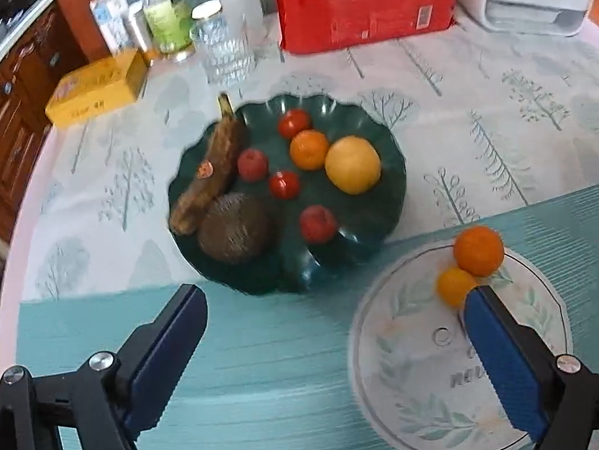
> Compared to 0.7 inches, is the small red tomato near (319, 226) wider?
Yep
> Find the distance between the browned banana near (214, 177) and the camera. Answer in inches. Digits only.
13
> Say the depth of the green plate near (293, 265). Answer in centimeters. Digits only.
31
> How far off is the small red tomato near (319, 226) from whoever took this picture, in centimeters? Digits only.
30
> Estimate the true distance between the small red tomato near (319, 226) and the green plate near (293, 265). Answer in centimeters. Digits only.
4
